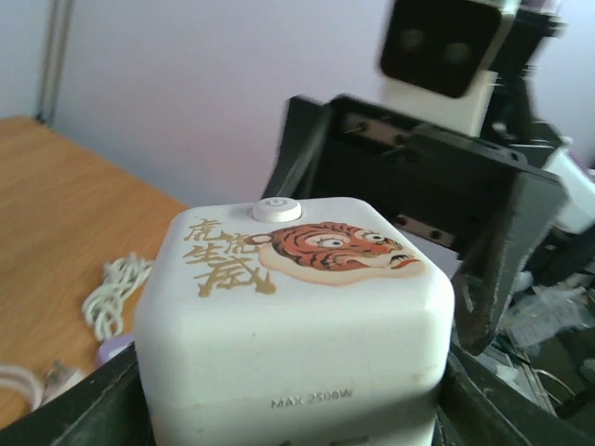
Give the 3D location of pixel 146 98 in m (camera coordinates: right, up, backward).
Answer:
(-0.299, 0.245, -0.731)

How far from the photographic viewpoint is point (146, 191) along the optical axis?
0.737m

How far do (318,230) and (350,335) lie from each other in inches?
1.21

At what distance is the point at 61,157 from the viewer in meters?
0.691

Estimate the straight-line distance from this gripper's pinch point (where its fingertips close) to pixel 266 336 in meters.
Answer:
0.040

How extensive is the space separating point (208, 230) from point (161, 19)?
2.346ft

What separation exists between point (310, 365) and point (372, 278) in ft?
0.062

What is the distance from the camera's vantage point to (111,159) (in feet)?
2.639

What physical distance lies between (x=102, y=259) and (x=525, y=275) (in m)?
0.593

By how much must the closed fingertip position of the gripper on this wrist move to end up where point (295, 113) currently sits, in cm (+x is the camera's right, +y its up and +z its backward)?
(0.0, 8.4, -7.5)

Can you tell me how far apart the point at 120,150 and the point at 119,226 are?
241 mm

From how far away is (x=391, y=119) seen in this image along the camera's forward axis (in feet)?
0.600

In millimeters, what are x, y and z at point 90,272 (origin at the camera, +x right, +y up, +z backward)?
(-301, -77, -532)

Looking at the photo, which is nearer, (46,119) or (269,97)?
(269,97)

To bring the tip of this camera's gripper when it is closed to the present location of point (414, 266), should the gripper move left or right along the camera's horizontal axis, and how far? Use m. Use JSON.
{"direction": "right", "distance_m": 0.023}

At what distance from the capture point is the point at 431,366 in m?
0.066

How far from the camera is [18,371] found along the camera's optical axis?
1.267ft

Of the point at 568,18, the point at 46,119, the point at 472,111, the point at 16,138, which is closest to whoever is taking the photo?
the point at 472,111

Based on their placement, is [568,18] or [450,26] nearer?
[450,26]

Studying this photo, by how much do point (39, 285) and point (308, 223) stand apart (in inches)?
20.65

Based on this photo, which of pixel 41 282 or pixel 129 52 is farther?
pixel 129 52

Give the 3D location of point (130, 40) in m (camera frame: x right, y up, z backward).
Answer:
(-0.311, 0.342, -0.685)

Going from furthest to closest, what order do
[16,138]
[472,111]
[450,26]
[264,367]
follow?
1. [16,138]
2. [472,111]
3. [450,26]
4. [264,367]

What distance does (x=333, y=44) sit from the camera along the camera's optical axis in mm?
631

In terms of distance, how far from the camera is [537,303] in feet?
3.112

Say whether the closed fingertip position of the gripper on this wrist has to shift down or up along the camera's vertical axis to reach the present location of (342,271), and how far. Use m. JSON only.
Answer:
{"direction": "up", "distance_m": 0.024}

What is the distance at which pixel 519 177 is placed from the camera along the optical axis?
0.513ft
